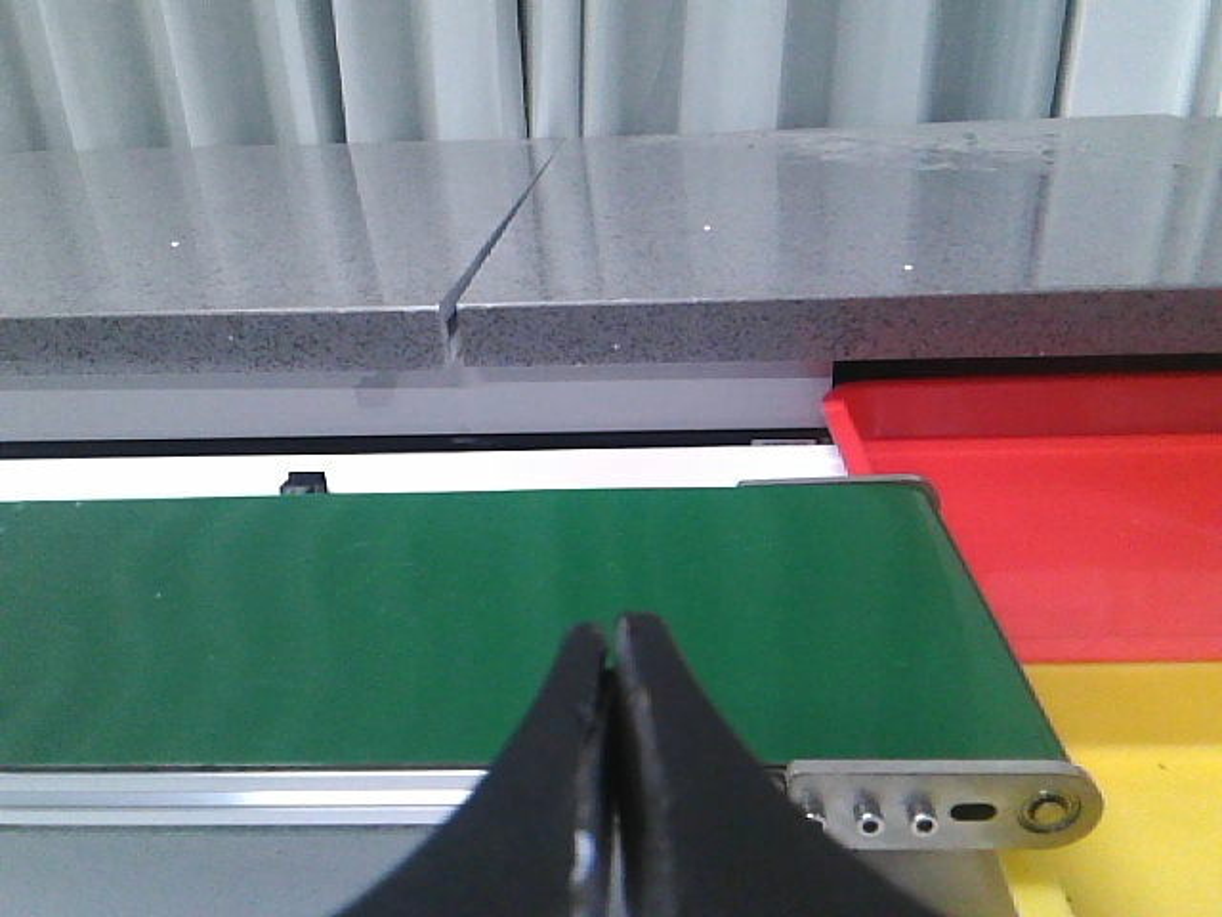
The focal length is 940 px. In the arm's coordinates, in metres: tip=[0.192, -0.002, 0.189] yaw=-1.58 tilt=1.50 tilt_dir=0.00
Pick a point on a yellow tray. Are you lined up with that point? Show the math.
Yellow tray: at (1138, 725)
Spot straight below the gripper: below the picture
Error right in the picture ≈ 0.173 m
Error up in the picture ≈ 0.173 m
Picture right, in the arm's axes = (cos(yaw), sin(yaw)) = (cos(-1.58), sin(-1.58)) = (-0.009, -1.000)
Picture up, in the arm's axes = (-sin(yaw), cos(yaw)) = (1.000, -0.009)
Move = error right * picture right + error up * picture up = 0.173 * (-0.009, -1.000) + 0.173 * (1.000, -0.009) = (0.171, -0.175) m
Target = tip + move = (0.192, -0.002) + (0.171, -0.175) = (0.363, -0.177) m
Distance to move = sqrt(0.171^2 + (-0.175)^2) = 0.245 m
Lined up (within 0.02 m)? 0.245 >= 0.02, so no
